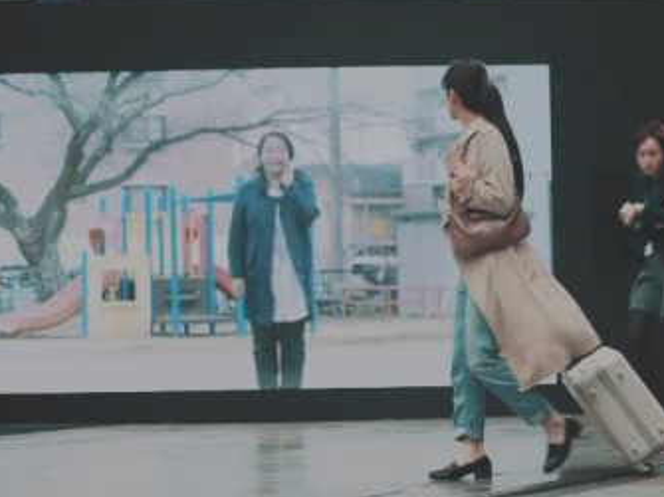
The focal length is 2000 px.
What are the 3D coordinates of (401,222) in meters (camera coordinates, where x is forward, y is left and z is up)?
(12.84, -0.45, 0.17)

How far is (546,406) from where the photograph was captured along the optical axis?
9.03m

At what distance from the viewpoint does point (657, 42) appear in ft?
42.8

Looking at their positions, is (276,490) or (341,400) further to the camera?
(341,400)

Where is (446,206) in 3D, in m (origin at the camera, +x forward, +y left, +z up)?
(9.00, -0.52, 0.19)

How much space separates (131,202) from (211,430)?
1.63 meters

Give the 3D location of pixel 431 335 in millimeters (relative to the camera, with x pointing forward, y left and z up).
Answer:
(12810, -637, -560)

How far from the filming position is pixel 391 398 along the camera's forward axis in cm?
1292

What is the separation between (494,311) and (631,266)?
4.35 metres

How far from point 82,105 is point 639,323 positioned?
4008mm

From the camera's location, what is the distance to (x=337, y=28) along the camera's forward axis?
42.6 feet

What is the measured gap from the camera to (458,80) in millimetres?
9060

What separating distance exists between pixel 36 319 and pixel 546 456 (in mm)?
4466

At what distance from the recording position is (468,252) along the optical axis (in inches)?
349

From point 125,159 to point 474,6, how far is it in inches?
97.6

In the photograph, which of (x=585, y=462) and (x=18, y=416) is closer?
(x=585, y=462)

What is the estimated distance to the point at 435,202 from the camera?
12819mm

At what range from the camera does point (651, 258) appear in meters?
11.5

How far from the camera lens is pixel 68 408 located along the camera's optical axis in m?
13.1

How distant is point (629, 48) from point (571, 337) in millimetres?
4640

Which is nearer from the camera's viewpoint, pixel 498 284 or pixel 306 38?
pixel 498 284
